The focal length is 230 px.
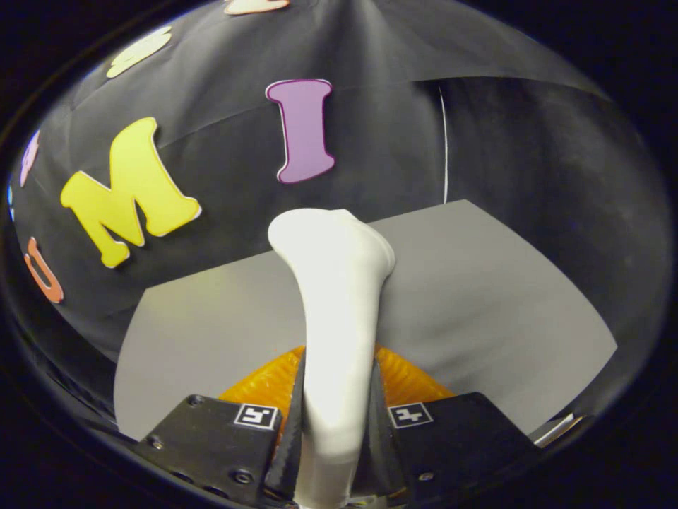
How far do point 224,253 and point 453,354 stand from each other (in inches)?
22.87

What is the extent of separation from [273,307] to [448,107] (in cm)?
57.3

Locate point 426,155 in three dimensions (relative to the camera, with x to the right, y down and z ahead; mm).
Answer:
(229, -301, 514)

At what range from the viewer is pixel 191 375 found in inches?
5.68

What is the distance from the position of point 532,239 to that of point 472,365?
375 millimetres

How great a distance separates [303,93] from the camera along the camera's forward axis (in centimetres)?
36.3

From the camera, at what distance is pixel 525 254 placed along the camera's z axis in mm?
183

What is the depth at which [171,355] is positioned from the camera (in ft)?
0.54

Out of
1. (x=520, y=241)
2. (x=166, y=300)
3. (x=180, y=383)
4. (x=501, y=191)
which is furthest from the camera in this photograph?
(x=501, y=191)

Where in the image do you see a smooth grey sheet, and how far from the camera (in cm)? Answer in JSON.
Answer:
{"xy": [489, 312], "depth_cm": 14.8}

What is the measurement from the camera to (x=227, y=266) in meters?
0.29

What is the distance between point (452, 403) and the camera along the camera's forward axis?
0.197 feet

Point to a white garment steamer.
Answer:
(337, 312)

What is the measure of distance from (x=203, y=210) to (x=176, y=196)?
0.08 m

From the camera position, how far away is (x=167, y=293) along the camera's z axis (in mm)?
257

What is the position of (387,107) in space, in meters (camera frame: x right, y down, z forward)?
(0.111, -0.390, 0.411)

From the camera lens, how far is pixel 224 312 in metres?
0.21

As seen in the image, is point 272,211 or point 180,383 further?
point 272,211

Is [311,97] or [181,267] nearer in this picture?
[311,97]
